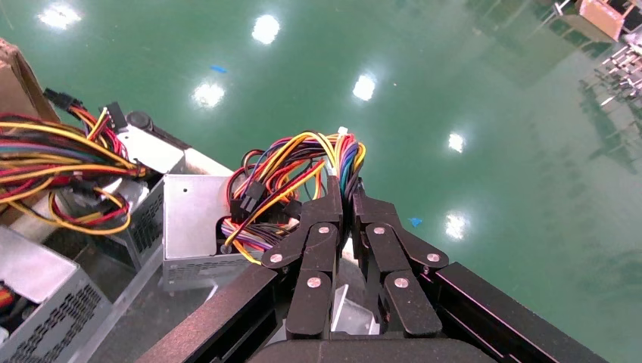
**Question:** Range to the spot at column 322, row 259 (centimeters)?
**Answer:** ~9.9 centimeters

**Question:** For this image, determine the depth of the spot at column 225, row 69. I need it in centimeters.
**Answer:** ~164.0 centimeters

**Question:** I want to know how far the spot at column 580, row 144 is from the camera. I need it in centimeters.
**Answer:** ~276.7 centimeters

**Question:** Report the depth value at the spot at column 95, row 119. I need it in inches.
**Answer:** ~11.2 inches

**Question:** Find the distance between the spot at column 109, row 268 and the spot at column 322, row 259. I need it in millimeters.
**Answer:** ~379 millimeters

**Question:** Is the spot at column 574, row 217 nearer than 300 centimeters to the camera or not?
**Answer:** Yep

